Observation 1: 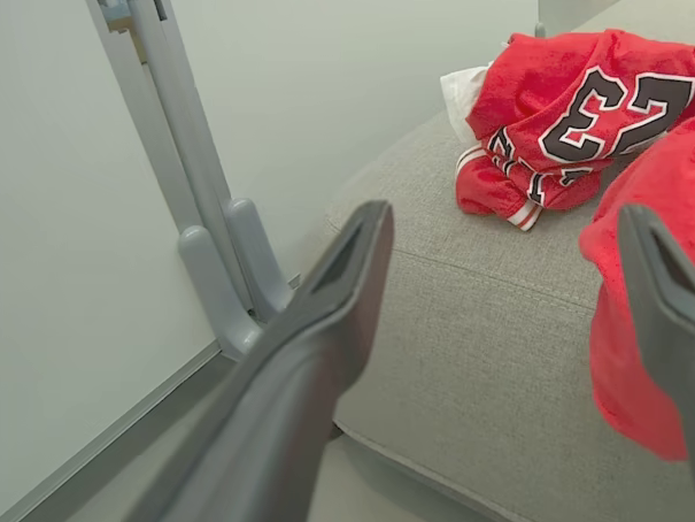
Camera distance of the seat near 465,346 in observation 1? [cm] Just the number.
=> 38.8
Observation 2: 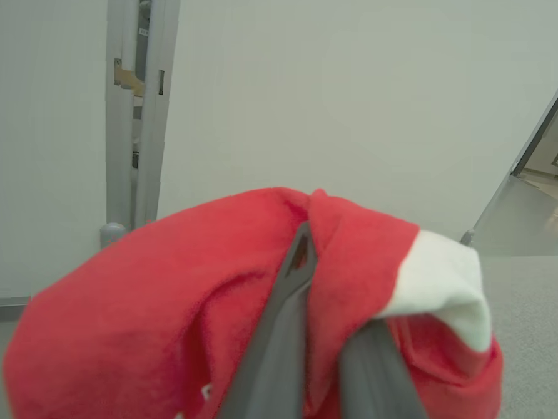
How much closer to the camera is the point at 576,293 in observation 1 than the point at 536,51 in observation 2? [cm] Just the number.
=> 26.6
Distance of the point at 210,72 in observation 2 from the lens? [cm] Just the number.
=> 45.6
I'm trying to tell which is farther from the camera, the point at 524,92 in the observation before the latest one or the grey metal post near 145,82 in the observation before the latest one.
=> grey metal post near 145,82 in the observation before the latest one
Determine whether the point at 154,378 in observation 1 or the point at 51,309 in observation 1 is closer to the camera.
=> point at 51,309 in observation 1
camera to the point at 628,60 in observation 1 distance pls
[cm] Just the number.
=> 33.1
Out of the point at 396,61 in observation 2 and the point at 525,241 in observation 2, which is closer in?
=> point at 396,61 in observation 2
